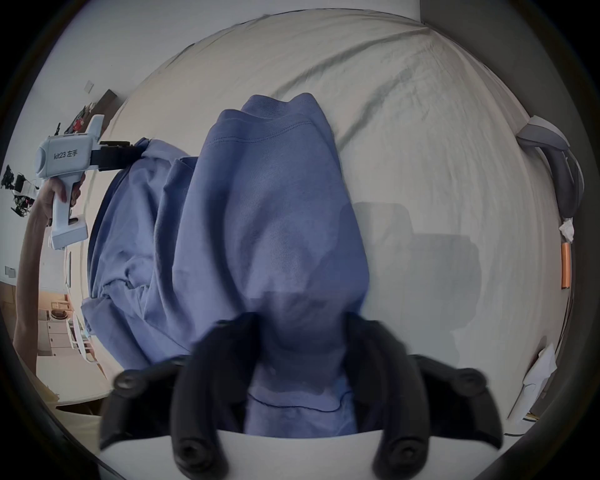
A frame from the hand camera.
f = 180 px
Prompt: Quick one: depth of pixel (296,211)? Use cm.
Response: 11.4 centimeters.

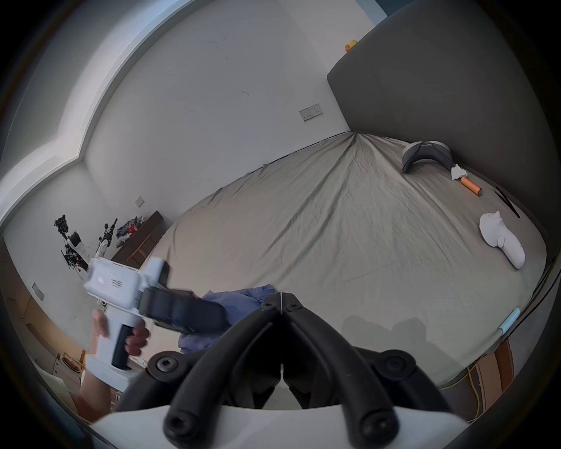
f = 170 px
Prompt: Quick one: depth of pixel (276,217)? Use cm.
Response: 56.1 centimeters.

